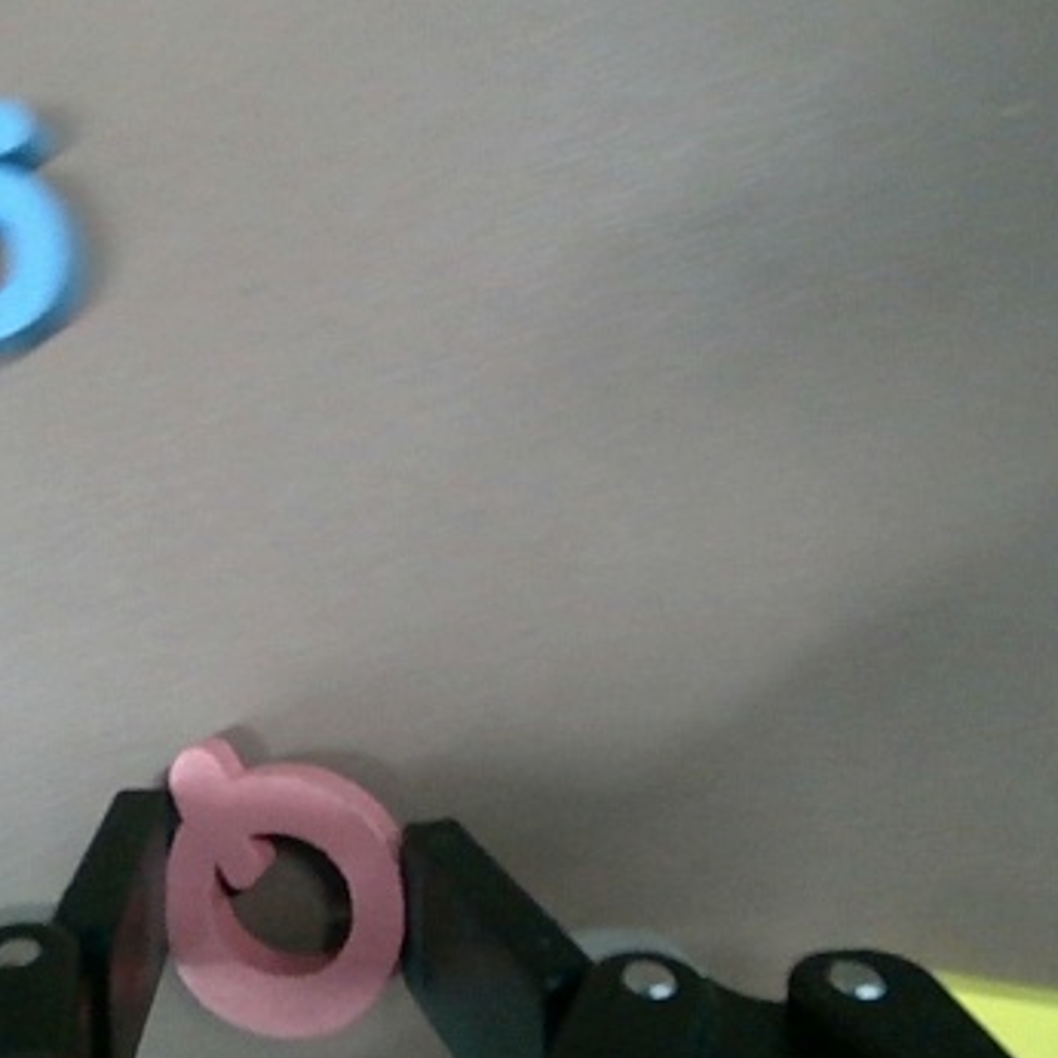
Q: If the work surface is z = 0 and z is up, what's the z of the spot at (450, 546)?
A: ~0.0 inches
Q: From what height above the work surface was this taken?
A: ~6.2 inches
